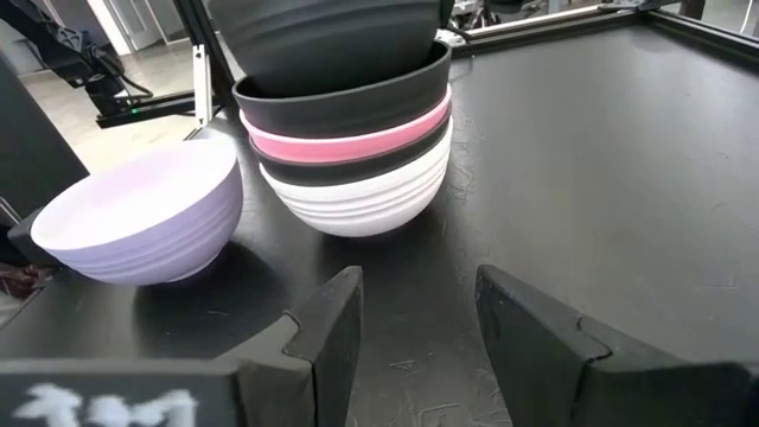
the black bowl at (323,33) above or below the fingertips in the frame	above
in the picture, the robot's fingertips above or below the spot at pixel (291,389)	above
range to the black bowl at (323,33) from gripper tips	158 millimeters
